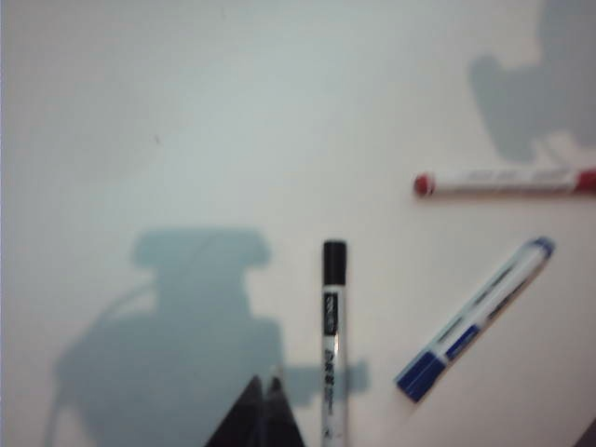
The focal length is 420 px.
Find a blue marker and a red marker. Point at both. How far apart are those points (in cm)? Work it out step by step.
Blue marker: pixel (419, 376), depth ≈ 27.4 cm
Red marker: pixel (479, 181), depth ≈ 32.0 cm
Offset in the image plane ≈ 14.3 cm
Depth offset = 32.0 - 27.4 = 4.6 cm
Total distance = sqrt(offset in the image plane^2 + depth offset^2) = sqrt(14.3^2 + 4.6^2) = 15.0 cm
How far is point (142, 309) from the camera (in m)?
0.289
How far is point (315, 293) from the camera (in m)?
0.296
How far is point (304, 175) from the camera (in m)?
0.316
